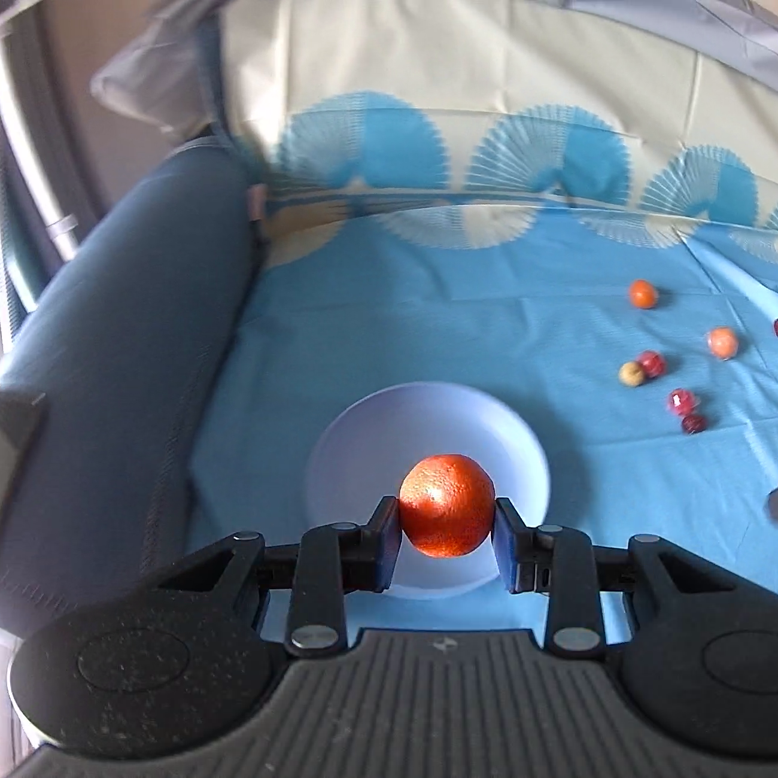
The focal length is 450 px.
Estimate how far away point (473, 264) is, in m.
0.572
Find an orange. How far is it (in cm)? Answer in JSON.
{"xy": [446, 498], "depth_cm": 13.6}
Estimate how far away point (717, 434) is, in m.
0.414
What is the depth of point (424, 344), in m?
0.486
